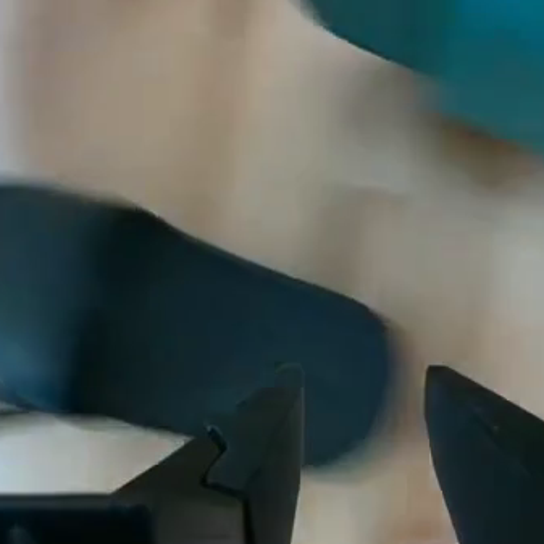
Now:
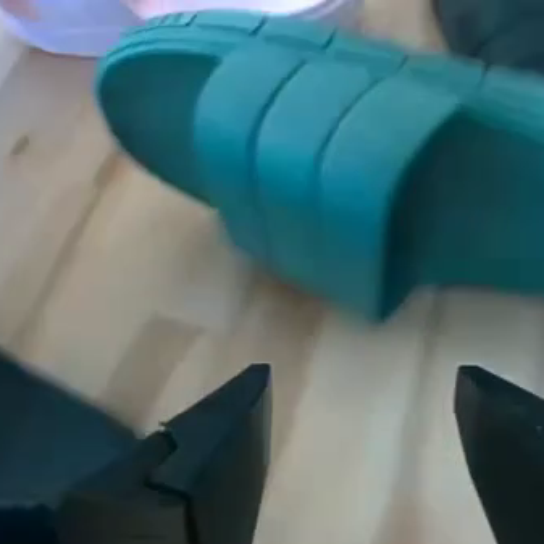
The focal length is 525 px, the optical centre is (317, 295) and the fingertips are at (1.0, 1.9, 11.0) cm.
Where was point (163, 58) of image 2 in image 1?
out of view
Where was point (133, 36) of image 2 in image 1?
out of view
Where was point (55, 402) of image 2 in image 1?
[270, 287]
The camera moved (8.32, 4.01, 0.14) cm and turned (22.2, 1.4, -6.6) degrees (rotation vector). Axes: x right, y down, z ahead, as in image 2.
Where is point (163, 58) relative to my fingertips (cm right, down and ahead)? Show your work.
In image 1: out of view, so can't triangulate
Estimated depth ≈ 18.0 cm
Right of the camera = (x - centre x) · depth / focal length = (163 - 317) · 18.0 / 525 = -5.3 cm
Down from the camera = (y - centre y) · depth / focal length = (58 - 295) · 18.0 / 525 = -8.1 cm
From the fingertips = (right, down, depth) - fingertips = (-5.3, -8.1, 18.0) - (1.0, 1.9, 11.0) = (-6.3, -10.0, 7.0) cm
Between the fingers? no
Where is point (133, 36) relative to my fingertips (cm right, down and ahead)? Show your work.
In image 1: out of view, so can't triangulate
Estimated depth ≈ 18.5 cm
Right of the camera ≈ -6.6 cm
Down from the camera ≈ -9.3 cm
From the fingertips = (right, down, depth) - fingertips = (-6.6, -9.3, 18.5) - (1.0, 1.9, 11.0) = (-7.6, -11.2, 7.5) cm
Between the fingers? no
